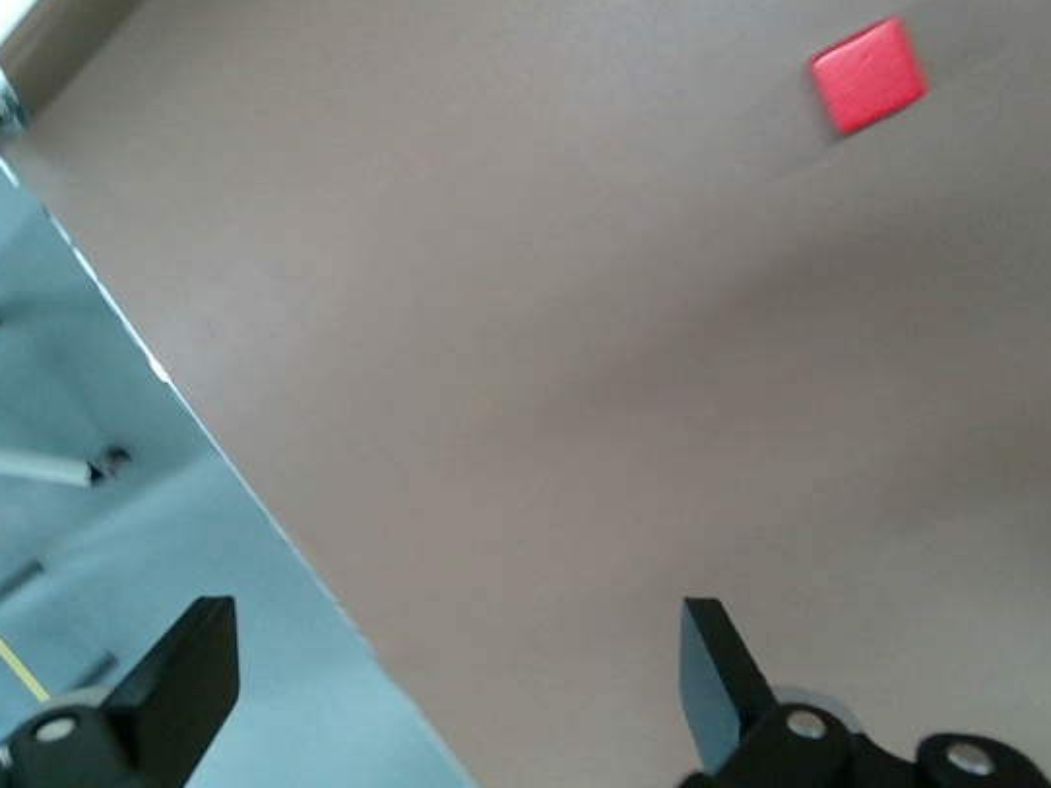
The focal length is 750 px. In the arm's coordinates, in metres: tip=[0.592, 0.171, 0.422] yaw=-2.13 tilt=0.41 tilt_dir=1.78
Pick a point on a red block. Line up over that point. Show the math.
Red block: pixel (867, 74)
Going straight down, the gripper lands at: (668, 208)
Offset right in the image ≈ 0.115 m
Offset up in the image ≈ 0.093 m
Image right, in the arm's axes = (cos(yaw), sin(yaw)) = (cos(-2.13), sin(-2.13)) = (-0.531, -0.848)
Image up, in the arm's axes = (-sin(yaw), cos(yaw)) = (0.848, -0.531)
Move = offset right × image right + offset up × image up = 0.115 × (-0.531, -0.848) + 0.093 × (0.848, -0.531) = (0.018, -0.147) m
Goal = tip + move = (0.592, 0.171) + (0.018, -0.147) = (0.610, 0.024) m
Distance to move = √(0.018² + (-0.147)²) = 0.148 m
Lined up already (within 0.02 m)? 0.148 ≥ 0.02, so no
